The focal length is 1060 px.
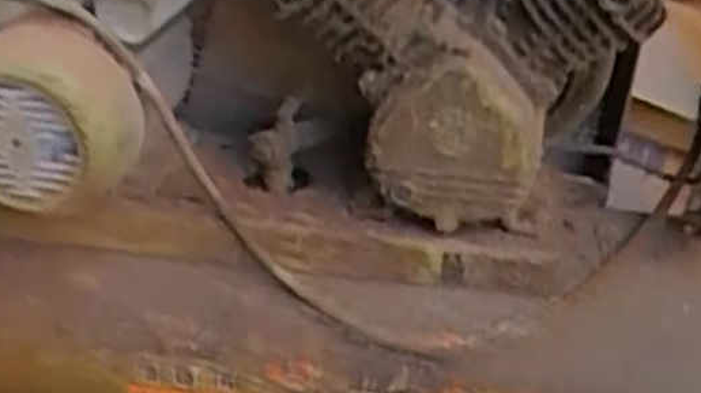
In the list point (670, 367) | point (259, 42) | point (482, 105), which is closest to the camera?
point (482, 105)

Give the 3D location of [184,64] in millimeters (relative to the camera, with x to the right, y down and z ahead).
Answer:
(-160, -128, 1059)

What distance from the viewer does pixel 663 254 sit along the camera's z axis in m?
0.996

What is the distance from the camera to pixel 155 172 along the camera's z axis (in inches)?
39.59

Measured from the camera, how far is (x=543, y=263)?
99.0 centimetres

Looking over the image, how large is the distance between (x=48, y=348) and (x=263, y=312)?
0.213 metres

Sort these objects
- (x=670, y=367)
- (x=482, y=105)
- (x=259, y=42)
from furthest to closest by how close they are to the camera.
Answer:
(x=259, y=42), (x=670, y=367), (x=482, y=105)

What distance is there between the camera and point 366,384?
3.327 ft

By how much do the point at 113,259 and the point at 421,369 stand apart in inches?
12.10

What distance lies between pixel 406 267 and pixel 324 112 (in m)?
0.164

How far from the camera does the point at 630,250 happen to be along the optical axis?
3.307 feet

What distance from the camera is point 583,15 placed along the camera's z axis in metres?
0.850

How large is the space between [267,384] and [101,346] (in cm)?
16.3

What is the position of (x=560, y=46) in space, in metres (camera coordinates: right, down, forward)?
(0.178, -0.128, 0.896)

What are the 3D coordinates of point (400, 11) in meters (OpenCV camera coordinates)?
(0.041, -0.149, 0.862)

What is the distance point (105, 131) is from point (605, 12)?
420mm

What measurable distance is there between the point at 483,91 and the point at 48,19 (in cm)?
38.1

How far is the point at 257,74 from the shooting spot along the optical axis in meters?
1.118

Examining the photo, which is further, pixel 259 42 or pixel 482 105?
pixel 259 42

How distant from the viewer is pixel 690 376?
989 millimetres

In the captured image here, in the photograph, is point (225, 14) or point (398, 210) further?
point (225, 14)

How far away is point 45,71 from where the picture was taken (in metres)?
0.906

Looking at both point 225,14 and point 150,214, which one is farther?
point 225,14
